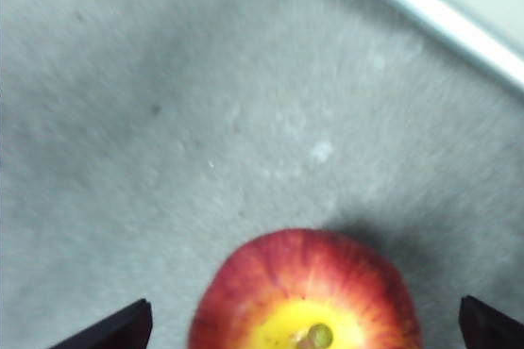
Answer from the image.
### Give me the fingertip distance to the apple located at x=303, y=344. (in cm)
Close to 1.3 centimeters.

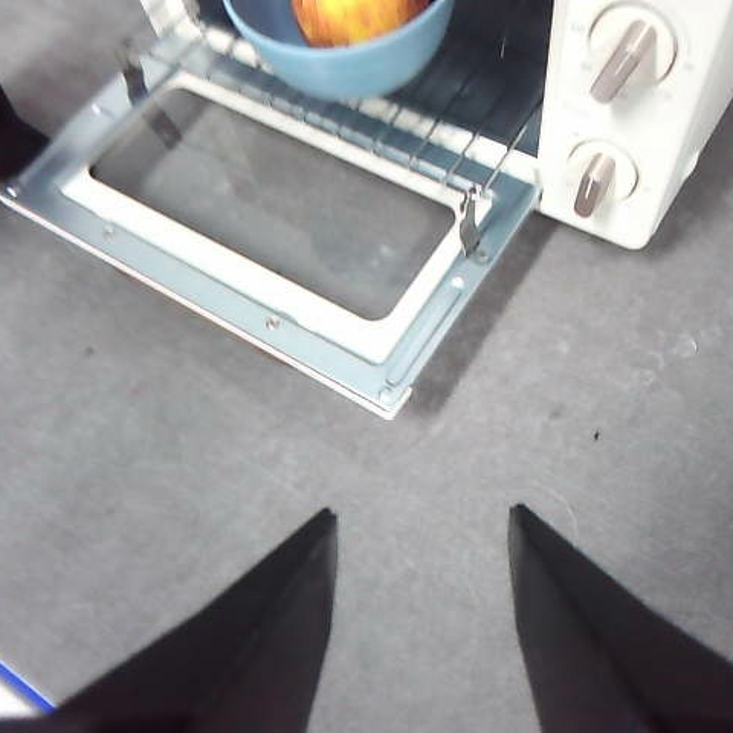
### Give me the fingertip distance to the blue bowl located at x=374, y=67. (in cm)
Close to 27.6 centimeters.

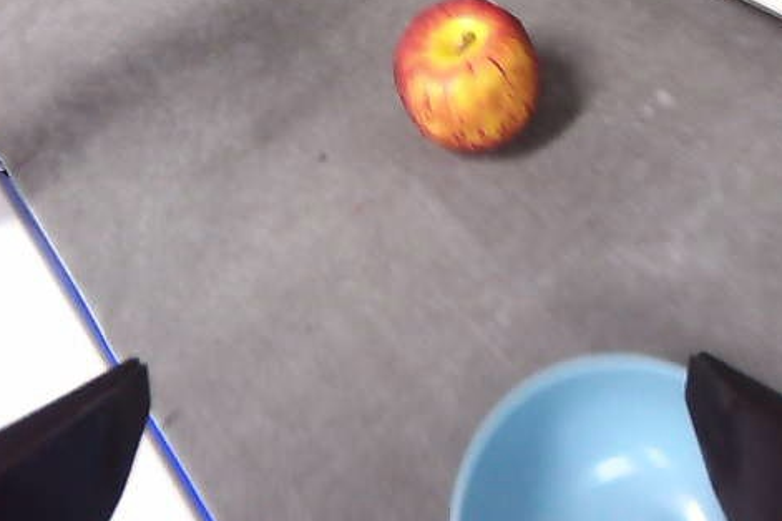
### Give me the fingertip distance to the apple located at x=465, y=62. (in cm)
Close to 25.4 centimeters.

